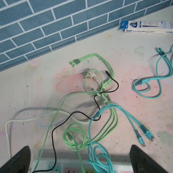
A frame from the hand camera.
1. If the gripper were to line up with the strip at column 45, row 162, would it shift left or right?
Left.
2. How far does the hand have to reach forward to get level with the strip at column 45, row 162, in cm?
Approx. 10.7 centimeters.
